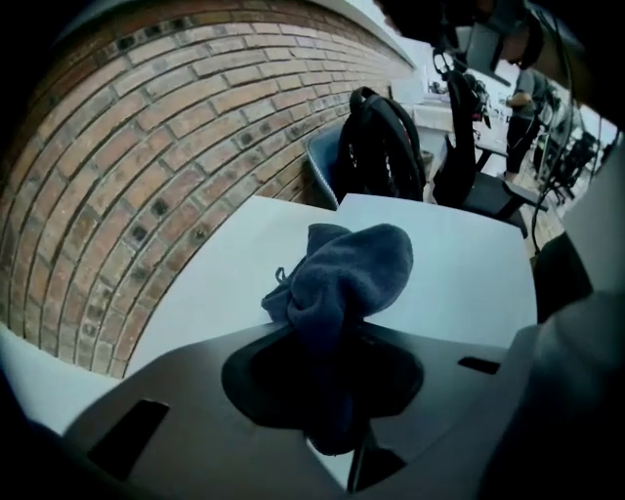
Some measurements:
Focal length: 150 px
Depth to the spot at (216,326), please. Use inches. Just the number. 7.9
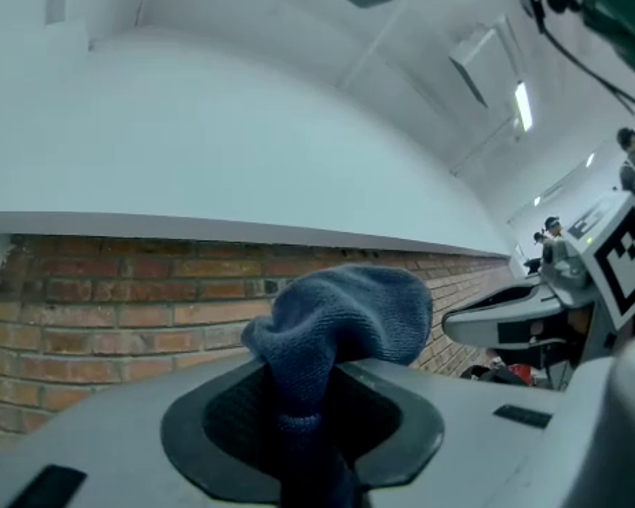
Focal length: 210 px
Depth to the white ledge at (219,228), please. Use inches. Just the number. 16.6
